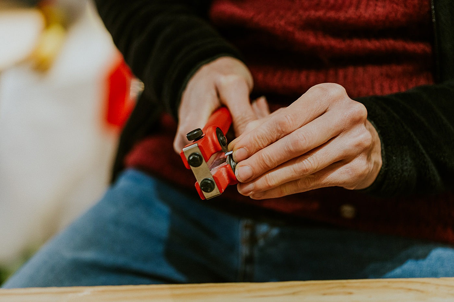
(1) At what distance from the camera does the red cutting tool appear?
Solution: Approximately 40.1 cm
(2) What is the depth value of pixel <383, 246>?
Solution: Approximately 56.6 cm
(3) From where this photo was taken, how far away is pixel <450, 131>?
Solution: Approximately 46.9 cm
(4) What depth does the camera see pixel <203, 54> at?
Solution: Approximately 53.8 cm
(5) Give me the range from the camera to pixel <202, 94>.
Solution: Approximately 50.1 cm
